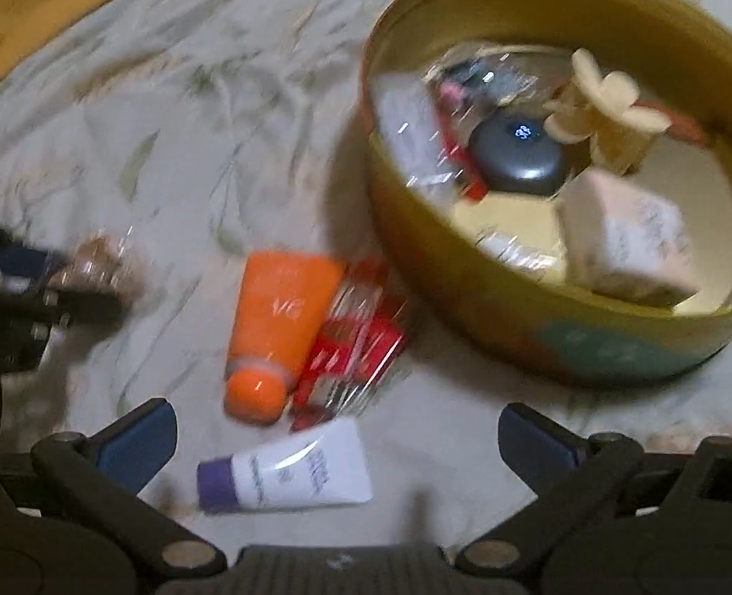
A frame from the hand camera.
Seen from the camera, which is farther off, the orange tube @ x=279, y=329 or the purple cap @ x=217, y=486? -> orange tube
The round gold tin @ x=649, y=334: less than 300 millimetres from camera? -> yes
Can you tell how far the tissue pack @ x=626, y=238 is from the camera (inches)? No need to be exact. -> 8
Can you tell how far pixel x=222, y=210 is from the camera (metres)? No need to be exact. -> 0.29
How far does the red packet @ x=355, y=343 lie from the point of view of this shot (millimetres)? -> 238
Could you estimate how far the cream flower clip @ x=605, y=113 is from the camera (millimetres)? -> 256
